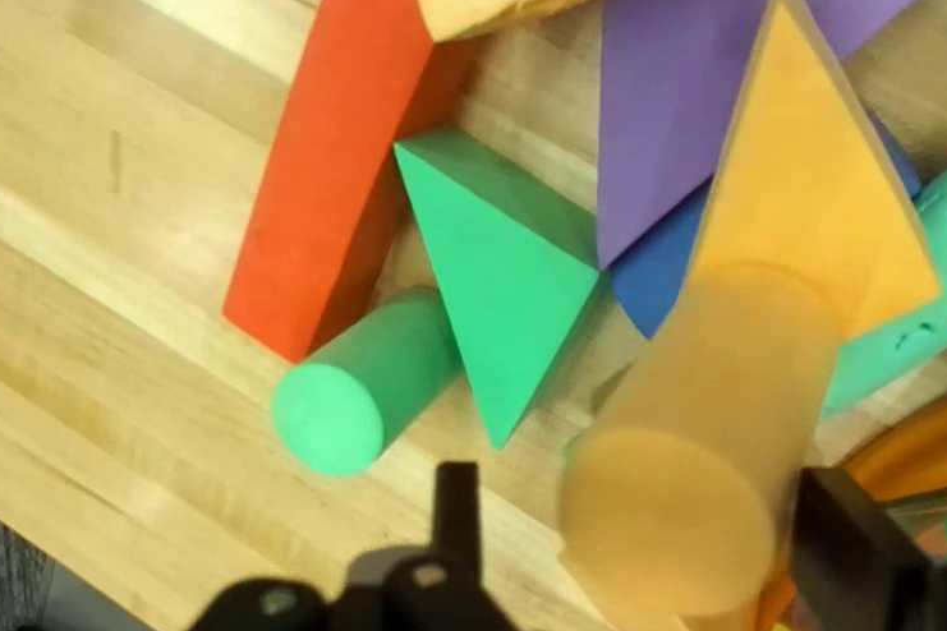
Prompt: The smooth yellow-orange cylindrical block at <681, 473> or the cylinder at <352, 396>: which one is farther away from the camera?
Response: the cylinder

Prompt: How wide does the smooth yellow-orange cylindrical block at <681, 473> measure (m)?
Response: 0.036 m

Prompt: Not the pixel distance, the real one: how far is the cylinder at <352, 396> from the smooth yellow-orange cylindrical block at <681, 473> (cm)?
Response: 14.2 cm

